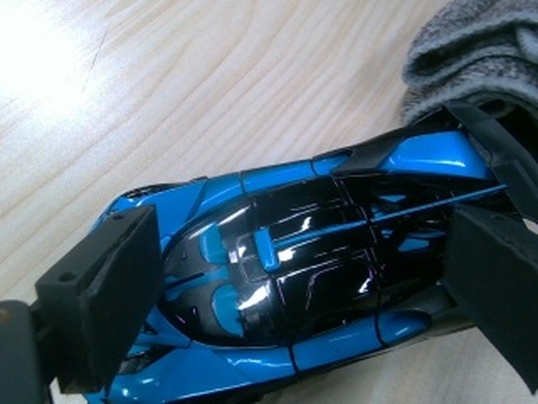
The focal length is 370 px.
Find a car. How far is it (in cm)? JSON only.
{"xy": [303, 241], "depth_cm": 9.7}
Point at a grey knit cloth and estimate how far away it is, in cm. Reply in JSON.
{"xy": [516, 56], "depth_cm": 12.5}
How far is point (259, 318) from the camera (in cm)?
9.5
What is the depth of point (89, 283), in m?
0.063
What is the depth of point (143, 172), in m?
0.145
